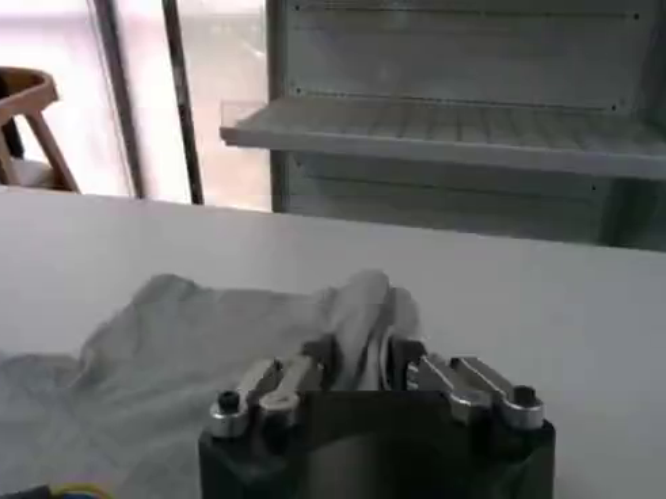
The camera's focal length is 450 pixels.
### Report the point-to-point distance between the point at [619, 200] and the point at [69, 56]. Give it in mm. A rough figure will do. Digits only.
1843

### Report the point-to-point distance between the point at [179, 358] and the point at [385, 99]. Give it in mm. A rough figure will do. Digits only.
1065

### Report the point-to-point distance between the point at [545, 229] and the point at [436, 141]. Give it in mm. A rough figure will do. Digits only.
540

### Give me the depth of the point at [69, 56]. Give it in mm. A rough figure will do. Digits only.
1651

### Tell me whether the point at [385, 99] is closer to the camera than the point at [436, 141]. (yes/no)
No.

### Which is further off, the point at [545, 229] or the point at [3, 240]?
point at [545, 229]

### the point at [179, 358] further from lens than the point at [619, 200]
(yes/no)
No.

